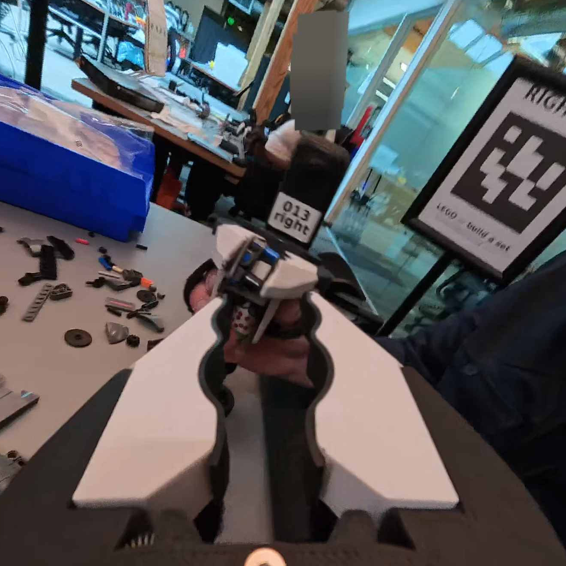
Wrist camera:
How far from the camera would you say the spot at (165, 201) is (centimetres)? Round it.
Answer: Roughly 209 centimetres from the viewpoint.
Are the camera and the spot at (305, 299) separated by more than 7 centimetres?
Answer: yep
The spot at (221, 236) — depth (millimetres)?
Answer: Somewhere near 196 millimetres.
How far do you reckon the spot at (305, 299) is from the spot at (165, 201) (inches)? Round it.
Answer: Around 84 inches.
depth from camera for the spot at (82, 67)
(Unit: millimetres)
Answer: The camera is 1620 millimetres from the spot at (82, 67).
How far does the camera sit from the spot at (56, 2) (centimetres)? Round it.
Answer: 497 centimetres, roughly.
